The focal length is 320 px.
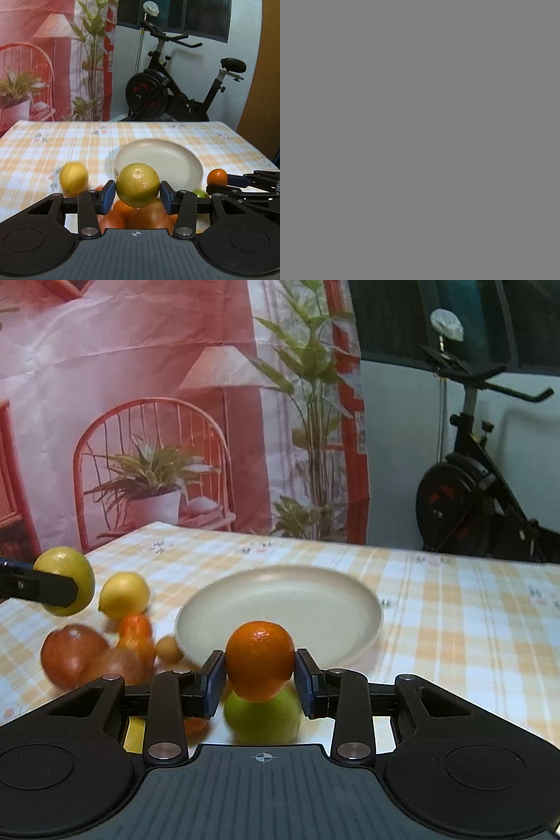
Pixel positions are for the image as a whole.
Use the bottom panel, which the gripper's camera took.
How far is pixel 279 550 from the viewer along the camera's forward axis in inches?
20.05

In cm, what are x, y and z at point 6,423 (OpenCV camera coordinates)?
(-62.5, -33.7, 49.2)

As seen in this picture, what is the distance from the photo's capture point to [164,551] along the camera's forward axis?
1.785ft

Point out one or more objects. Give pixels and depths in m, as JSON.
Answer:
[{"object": "shallow beige plate", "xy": [361, 620], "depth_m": 0.305}, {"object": "small orange mandarin", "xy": [260, 659], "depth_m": 0.128}]

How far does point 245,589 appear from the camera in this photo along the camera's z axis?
371 millimetres

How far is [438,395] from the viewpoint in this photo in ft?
4.531

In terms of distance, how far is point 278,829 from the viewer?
3.6 centimetres

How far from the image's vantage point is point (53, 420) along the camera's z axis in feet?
1.843

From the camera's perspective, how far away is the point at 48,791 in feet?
0.108

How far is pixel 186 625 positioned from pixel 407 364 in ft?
5.571

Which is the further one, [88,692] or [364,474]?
[364,474]

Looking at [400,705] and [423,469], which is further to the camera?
[423,469]

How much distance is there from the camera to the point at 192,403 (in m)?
0.724

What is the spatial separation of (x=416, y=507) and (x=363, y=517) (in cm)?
52.0

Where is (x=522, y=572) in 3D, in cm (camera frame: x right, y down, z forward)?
(36.5, 1.1, 38.2)

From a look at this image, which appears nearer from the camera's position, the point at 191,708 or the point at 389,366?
the point at 191,708

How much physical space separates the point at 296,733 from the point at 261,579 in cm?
20.9

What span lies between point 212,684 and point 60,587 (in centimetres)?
11.9
